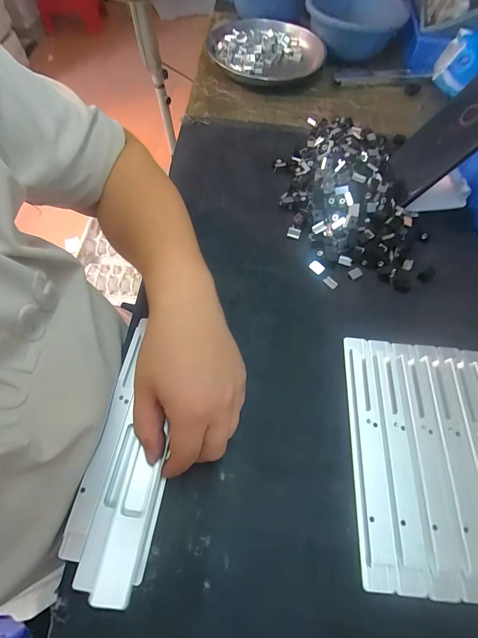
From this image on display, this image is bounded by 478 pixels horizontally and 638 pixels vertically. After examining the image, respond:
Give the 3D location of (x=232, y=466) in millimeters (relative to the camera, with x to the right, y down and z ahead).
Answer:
(-6, 135, 282)

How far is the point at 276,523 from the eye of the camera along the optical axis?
264 millimetres

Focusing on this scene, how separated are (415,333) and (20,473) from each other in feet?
1.30

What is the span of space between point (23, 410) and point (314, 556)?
10.24 inches

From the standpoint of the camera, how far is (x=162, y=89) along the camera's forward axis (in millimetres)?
1139

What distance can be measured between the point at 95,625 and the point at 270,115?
700 mm

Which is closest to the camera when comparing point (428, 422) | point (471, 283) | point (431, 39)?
point (428, 422)

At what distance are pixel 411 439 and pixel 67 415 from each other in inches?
12.07

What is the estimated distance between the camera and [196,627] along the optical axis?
0.23 meters

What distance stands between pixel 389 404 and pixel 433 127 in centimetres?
36.1

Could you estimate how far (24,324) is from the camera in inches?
9.72

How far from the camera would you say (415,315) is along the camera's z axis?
1.198 ft

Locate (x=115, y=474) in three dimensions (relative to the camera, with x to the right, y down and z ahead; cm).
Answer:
(-10.7, 13.5, 26.7)

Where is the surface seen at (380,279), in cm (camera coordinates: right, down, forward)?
(17.8, -5.0, 38.9)

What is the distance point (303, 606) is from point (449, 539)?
0.13 m

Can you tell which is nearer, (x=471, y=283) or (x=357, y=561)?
(x=357, y=561)

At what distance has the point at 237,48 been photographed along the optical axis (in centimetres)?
63.1

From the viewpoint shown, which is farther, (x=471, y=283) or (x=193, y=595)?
(x=471, y=283)

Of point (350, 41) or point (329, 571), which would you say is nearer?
point (329, 571)

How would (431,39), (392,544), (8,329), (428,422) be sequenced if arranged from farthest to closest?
(431,39), (428,422), (392,544), (8,329)

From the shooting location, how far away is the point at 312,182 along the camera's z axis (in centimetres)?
43.2

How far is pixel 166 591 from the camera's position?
0.794 ft

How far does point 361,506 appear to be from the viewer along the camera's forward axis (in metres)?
0.26
